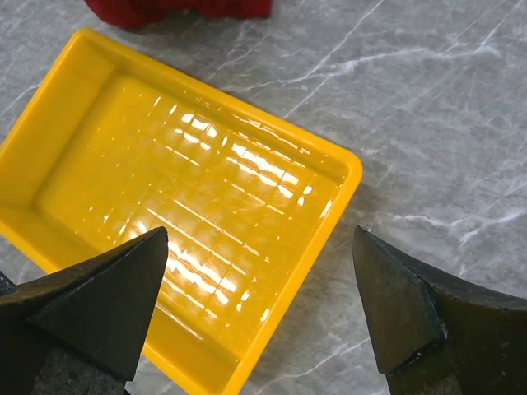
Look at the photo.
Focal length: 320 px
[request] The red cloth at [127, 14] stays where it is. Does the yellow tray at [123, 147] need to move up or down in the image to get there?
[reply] Up
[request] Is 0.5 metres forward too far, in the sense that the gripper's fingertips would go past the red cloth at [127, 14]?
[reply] Yes
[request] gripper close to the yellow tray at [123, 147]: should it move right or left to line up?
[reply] Left
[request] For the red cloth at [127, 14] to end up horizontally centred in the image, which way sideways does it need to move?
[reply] Right
